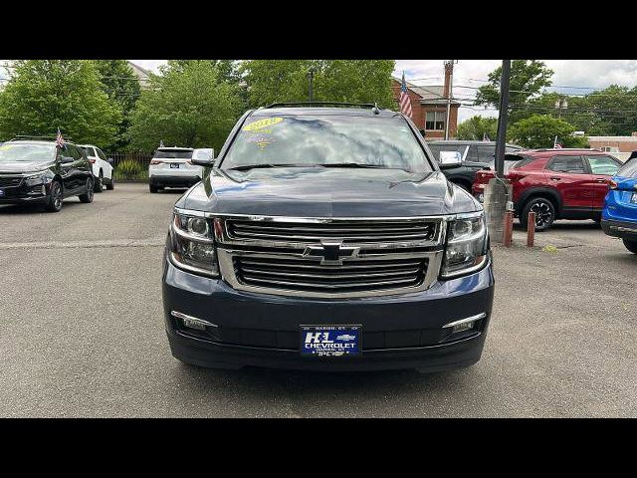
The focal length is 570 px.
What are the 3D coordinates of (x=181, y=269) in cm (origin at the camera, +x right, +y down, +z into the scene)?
(-80, 18, 333)

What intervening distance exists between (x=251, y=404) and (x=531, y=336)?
8.74ft

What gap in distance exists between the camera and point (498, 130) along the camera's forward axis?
35.0 feet

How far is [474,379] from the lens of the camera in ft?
12.8

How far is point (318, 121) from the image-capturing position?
193 inches

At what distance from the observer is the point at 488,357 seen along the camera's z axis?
14.3 feet

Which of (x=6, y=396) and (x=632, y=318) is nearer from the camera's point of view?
(x=6, y=396)

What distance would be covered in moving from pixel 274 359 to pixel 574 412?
1836mm

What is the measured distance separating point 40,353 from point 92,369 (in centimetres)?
61

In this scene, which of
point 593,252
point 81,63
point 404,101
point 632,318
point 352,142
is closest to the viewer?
point 352,142

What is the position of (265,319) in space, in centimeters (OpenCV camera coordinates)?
(-29, 44, 311)

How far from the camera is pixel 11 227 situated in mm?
10961

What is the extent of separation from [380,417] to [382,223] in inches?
44.8

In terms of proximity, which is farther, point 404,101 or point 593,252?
point 404,101

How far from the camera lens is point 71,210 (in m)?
14.3

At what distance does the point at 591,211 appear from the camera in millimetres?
11617

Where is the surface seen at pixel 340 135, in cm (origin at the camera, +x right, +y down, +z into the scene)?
(19, -86, 473)

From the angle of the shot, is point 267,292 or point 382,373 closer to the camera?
point 267,292

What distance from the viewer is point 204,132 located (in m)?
33.5

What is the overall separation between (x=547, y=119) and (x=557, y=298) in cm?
5166

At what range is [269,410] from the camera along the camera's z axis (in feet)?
11.1

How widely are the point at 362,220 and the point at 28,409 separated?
2237mm

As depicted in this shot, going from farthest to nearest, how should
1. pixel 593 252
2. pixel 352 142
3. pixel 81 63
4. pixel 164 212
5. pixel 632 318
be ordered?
pixel 81 63
pixel 164 212
pixel 593 252
pixel 632 318
pixel 352 142
